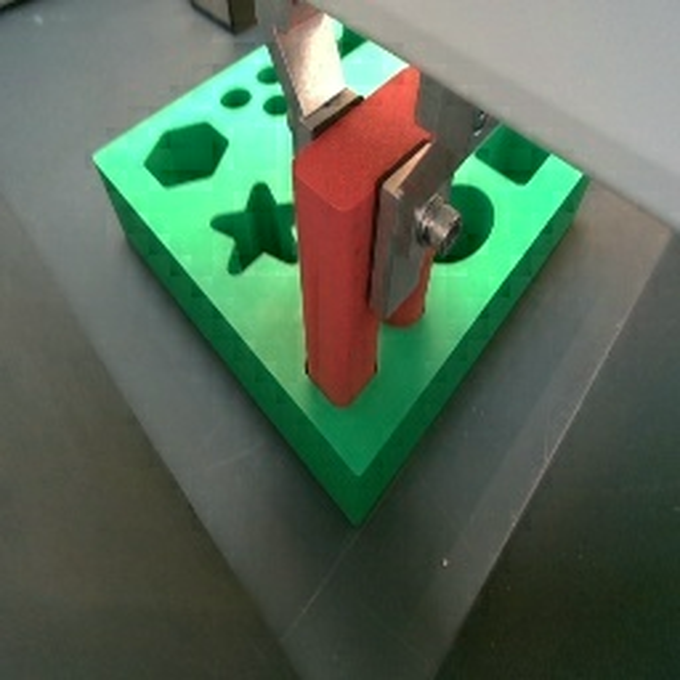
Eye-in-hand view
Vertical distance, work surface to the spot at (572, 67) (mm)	171
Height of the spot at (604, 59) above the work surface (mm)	173
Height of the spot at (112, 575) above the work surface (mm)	44
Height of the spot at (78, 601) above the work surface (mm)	55
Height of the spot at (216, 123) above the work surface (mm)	49
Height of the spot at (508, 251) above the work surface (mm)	48
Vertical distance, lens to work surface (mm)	203
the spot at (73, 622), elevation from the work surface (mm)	58
